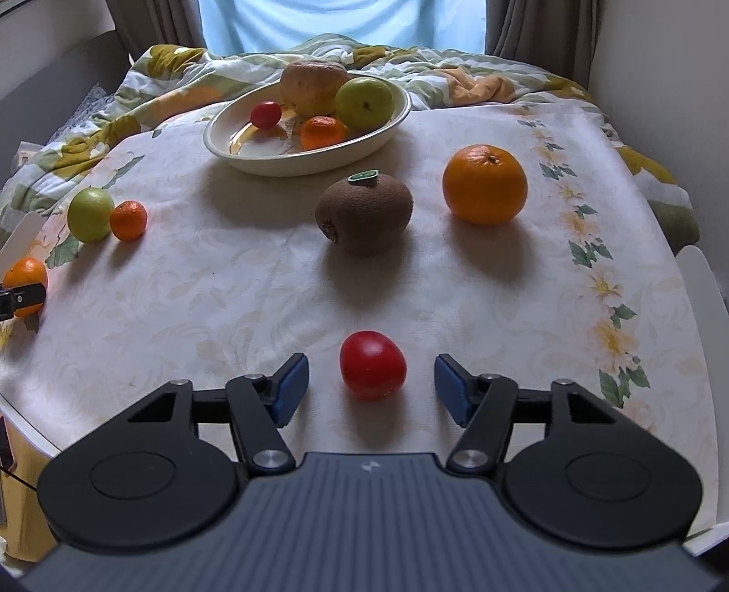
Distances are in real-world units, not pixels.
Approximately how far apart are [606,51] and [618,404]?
1272mm

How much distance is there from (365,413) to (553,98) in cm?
97.1

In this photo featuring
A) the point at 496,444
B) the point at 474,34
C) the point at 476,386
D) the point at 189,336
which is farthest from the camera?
the point at 474,34

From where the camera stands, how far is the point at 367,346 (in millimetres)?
130

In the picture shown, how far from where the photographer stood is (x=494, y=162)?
0.19 meters

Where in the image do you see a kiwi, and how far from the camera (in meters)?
[364, 216], 0.183 meters

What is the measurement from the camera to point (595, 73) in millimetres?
870

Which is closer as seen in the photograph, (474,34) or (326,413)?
(326,413)

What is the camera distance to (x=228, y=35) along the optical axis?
1212mm

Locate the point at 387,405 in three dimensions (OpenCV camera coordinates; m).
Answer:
(0.009, 0.058, 0.151)

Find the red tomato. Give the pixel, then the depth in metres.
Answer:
(372, 371), 0.126 metres

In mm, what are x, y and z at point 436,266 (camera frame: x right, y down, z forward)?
(40, -8, 200)

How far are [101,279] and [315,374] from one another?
20.2 cm

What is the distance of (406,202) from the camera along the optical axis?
196mm

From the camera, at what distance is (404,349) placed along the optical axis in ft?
0.55

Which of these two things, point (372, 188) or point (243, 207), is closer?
point (372, 188)

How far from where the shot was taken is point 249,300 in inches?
7.57

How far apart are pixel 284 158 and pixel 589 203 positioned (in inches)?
9.40

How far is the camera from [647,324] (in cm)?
15.8
